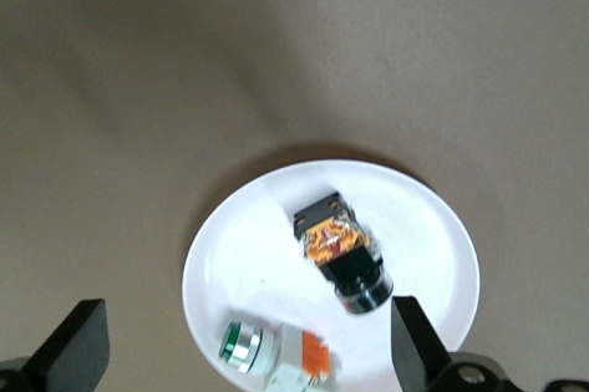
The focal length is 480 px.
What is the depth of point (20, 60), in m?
0.276
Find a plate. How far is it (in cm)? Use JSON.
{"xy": [242, 220], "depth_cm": 29.7}
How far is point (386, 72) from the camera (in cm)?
27.6
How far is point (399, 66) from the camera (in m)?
0.274
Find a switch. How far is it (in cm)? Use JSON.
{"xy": [340, 250], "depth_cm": 27.5}
